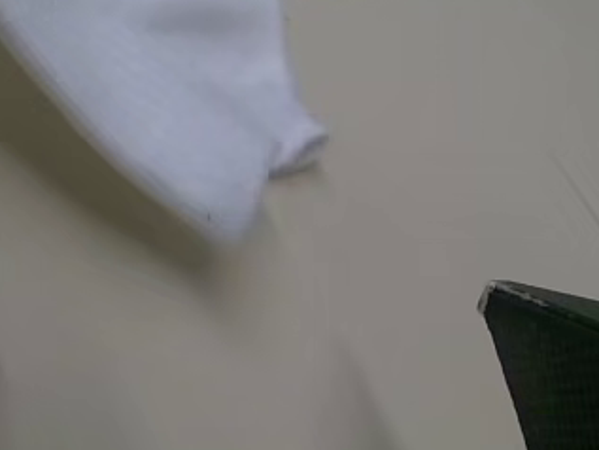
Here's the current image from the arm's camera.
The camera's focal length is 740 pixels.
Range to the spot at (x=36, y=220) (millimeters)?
119 millimeters
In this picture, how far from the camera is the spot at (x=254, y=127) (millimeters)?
147 millimeters
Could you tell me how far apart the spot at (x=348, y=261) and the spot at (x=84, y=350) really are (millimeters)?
62 millimeters
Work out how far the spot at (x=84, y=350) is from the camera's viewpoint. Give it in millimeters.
112 millimeters
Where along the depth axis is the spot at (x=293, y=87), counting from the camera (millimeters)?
165 millimeters
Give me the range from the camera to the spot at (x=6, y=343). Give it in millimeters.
105 millimeters
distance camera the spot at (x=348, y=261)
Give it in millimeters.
155 millimeters
